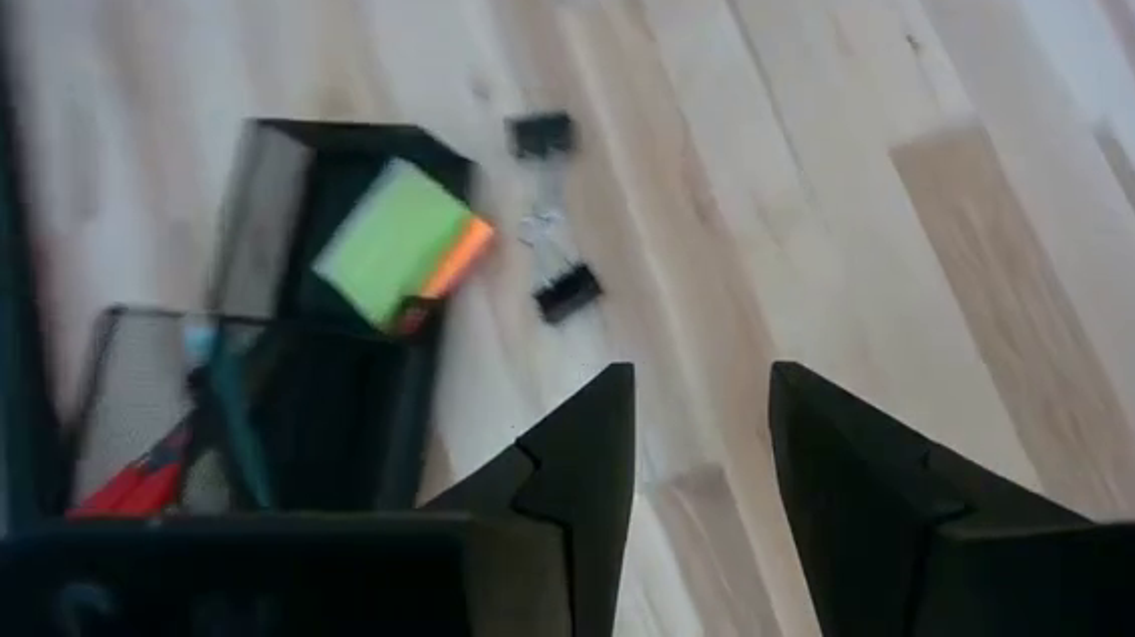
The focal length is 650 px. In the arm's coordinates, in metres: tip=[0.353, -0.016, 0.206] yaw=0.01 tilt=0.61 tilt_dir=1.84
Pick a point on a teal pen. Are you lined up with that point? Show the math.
Teal pen: pixel (223, 396)
Spot straight below the gripper: (749, 426)
Error right in the picture ≈ -0.212 m
Error up in the picture ≈ 0.011 m
Picture right, in the arm's axes = (cos(yaw), sin(yaw)) = (cos(0.01), sin(0.01)) = (1.000, 0.010)
Picture up, in the arm's axes = (-sin(yaw), cos(yaw)) = (-0.010, 1.000)
Move = error right × picture right + error up × picture up = -0.212 × (1.000, 0.010) + 0.011 × (-0.010, 1.000) = (-0.212, 0.009) m
Target = tip + move = (0.353, -0.016) + (-0.212, 0.009) = (0.141, -0.007) m
Distance to move = √((-0.212)² + 0.009²) = 0.212 m
Lined up (within 0.02 m)? 0.212 ≥ 0.02, so no
